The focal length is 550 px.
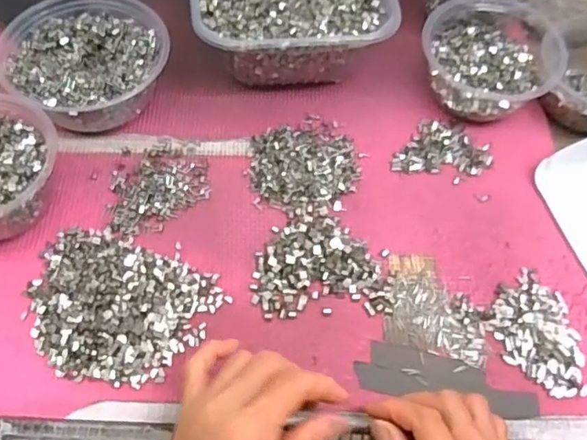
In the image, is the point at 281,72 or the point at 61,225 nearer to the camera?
the point at 61,225

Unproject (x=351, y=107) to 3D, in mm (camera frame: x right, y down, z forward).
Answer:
(53, -103, 506)

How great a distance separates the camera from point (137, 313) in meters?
0.385

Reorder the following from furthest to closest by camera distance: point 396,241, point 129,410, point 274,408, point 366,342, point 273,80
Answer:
1. point 273,80
2. point 396,241
3. point 366,342
4. point 129,410
5. point 274,408

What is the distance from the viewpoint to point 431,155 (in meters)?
0.480

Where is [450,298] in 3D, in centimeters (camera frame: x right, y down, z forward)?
(11.6, 5.8, 41.5)

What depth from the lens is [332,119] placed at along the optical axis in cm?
49.7

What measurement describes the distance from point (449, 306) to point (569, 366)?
8.8cm

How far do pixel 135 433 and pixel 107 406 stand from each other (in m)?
0.030

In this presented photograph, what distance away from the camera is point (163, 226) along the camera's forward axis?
0.430 metres

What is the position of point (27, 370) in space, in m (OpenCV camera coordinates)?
(-0.180, 0.101, 0.367)

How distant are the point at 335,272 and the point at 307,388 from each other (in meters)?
0.127

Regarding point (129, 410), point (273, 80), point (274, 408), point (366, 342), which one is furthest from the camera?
point (273, 80)

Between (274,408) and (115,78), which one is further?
(115,78)

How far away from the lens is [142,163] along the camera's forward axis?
17.91 inches

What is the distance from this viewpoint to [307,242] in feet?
1.390

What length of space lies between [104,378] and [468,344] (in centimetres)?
25.3

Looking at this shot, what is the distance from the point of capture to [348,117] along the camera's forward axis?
0.500m

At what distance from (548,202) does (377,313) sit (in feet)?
0.599

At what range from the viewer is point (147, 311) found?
389 mm

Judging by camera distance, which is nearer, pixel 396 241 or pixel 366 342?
pixel 366 342

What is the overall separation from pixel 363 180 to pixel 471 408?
19.7 centimetres

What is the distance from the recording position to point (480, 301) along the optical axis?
41.7 cm
